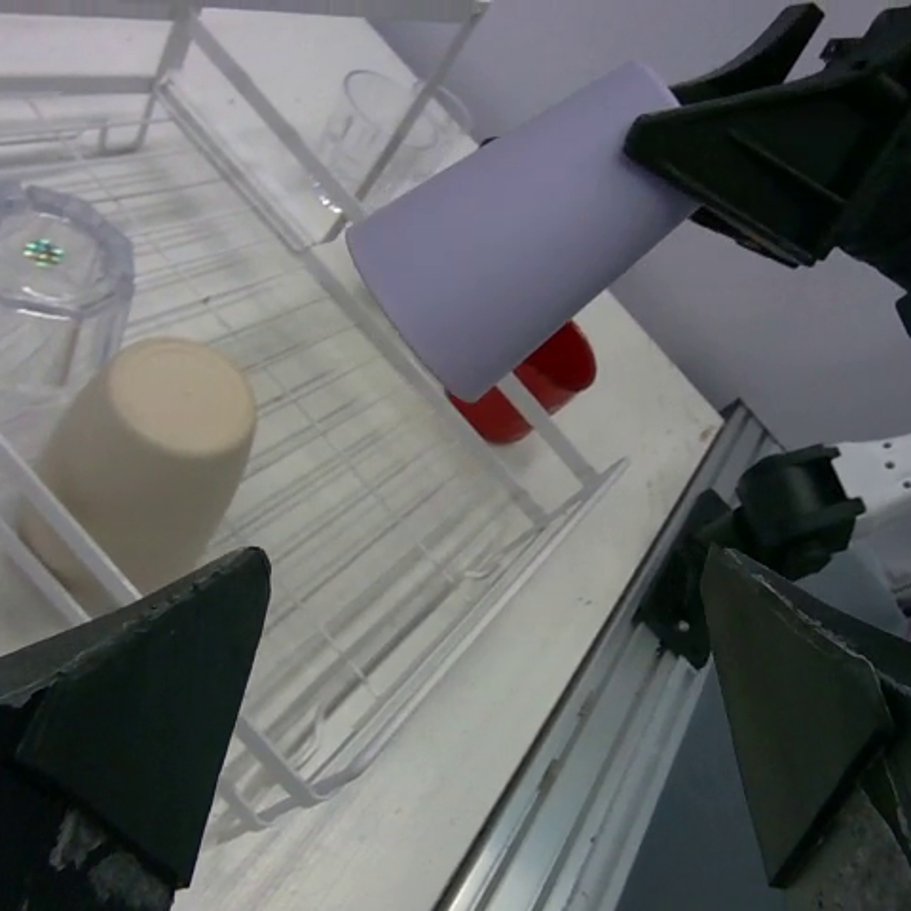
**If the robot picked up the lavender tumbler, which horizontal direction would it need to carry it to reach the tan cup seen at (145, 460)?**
left

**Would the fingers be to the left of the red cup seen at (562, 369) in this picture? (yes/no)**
yes

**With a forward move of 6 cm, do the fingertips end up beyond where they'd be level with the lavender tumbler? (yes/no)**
no

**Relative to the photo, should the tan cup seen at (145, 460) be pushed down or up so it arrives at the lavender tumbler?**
up

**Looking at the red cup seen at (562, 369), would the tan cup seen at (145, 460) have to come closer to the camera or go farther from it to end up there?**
farther

